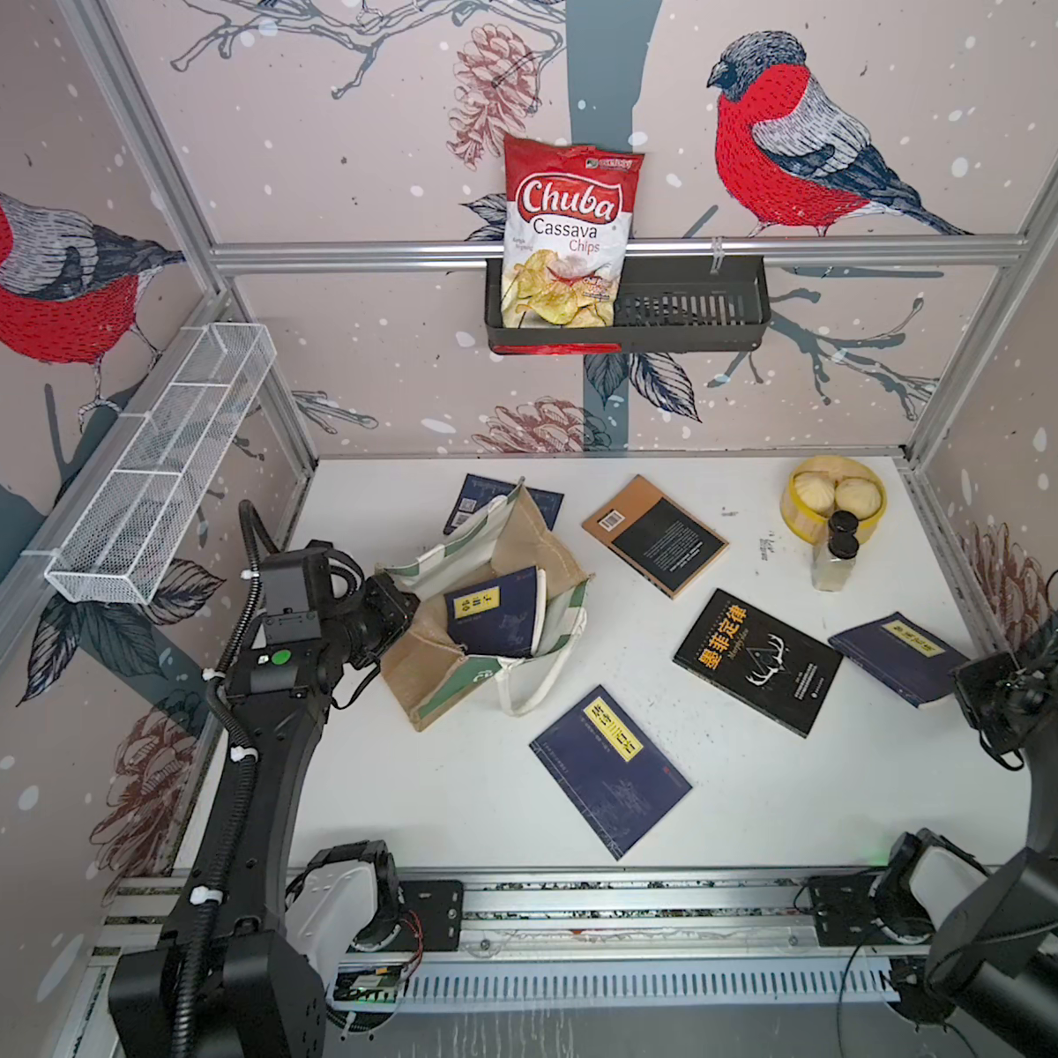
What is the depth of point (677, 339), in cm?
93.2
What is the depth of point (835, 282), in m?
1.012
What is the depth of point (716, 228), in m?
0.955
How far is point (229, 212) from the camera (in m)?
0.926
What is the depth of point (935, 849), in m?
0.644
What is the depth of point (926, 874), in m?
0.632
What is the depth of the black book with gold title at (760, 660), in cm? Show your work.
Actual size ≈ 21.1 cm
Edges: (693, 625), (828, 696)
Size in the image = √((828 − 693)² + (696 − 625)²) = 153 px
Focal length ≈ 640 px
Distance from the camera = focal length × actual size / size in the image = 640 × 21.1 / 153 = 88.3 cm
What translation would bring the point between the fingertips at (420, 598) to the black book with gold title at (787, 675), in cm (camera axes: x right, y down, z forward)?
50.1, 12.8, 11.8
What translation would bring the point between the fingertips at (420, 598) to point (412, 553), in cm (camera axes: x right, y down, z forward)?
-0.4, -5.8, -2.3
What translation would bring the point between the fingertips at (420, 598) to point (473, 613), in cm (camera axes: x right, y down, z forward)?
4.0, 4.4, 15.7
